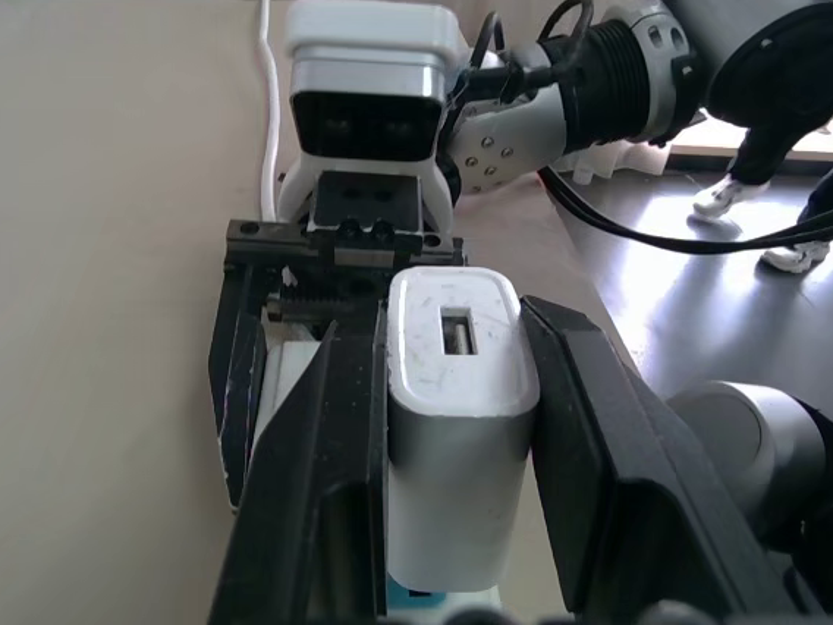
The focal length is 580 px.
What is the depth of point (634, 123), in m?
0.27
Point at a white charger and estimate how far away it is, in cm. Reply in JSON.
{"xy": [456, 407], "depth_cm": 7.7}
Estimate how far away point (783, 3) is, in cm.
23.4
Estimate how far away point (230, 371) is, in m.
0.16
